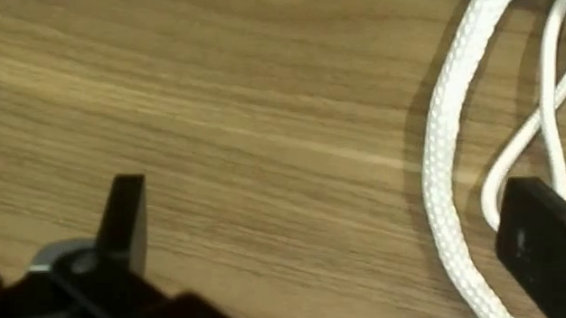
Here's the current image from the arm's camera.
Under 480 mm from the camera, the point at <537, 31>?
yes
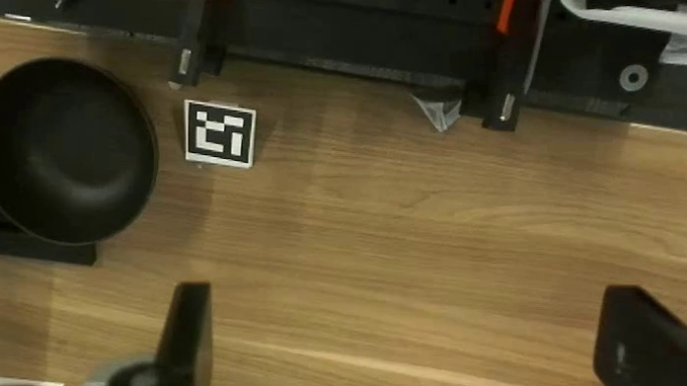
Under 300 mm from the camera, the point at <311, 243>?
no
